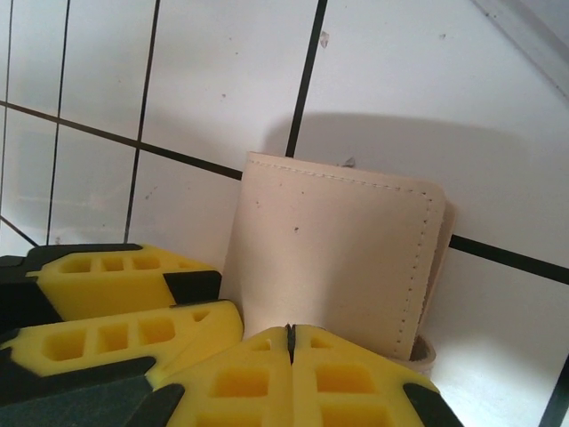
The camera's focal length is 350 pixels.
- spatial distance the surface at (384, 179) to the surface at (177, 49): 13 cm
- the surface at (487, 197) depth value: 10 cm
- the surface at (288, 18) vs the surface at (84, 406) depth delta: 5 cm
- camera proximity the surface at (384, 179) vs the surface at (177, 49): The surface at (384, 179)
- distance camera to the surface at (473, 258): 10 cm
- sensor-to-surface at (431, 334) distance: 11 cm
